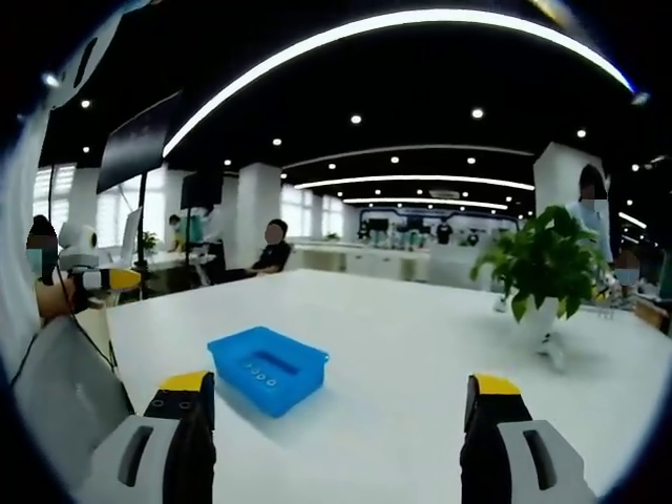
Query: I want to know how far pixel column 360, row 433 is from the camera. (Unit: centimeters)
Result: 22 centimeters
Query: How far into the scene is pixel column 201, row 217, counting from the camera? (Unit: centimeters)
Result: 165 centimeters
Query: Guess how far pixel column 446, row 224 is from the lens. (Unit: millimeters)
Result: 4586 millimeters
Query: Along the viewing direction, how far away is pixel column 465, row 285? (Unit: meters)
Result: 1.58 meters
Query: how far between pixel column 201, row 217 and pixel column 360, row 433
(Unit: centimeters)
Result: 202 centimeters
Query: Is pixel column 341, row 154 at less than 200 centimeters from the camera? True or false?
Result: false
